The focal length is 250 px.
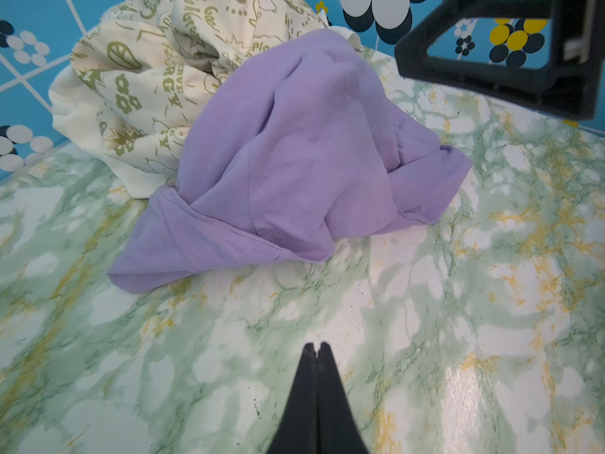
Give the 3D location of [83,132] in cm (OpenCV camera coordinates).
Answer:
(-26.9, -11.0, 32.2)

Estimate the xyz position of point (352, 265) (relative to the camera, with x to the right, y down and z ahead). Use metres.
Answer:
(0.059, 0.039, 0.288)

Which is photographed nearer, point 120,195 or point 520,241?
point 520,241

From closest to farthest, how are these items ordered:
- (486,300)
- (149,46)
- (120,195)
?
(149,46) → (486,300) → (120,195)

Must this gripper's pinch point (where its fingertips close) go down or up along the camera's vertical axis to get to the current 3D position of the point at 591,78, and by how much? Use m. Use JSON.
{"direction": "up", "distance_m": 0.091}

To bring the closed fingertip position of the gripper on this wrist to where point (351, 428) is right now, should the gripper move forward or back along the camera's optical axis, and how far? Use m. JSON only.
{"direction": "back", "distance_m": 0.036}

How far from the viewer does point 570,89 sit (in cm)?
8.2

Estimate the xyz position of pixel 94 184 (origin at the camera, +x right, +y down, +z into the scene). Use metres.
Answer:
(-0.274, -0.055, 0.348)

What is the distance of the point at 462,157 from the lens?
32.8 centimetres

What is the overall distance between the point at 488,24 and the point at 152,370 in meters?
0.654

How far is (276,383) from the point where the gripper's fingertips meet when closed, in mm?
170

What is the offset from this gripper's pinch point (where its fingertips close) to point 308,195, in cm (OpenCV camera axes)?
(0.2, -7.1, 11.9)

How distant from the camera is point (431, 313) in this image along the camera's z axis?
26.2 cm

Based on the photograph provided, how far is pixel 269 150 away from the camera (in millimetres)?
201

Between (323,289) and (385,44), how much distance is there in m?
0.516

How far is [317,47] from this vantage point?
0.233 meters

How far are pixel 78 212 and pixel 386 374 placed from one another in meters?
0.395

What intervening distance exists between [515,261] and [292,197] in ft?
0.881

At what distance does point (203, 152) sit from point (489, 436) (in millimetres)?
331

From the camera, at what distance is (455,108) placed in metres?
0.400

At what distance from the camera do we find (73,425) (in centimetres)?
23.5

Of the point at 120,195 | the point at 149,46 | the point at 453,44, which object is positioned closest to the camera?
the point at 149,46

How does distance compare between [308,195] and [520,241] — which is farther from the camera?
[520,241]

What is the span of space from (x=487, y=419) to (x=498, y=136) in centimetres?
35.4

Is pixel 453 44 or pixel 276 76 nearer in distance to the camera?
pixel 276 76

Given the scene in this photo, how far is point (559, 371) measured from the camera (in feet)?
0.770

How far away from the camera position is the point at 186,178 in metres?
0.228
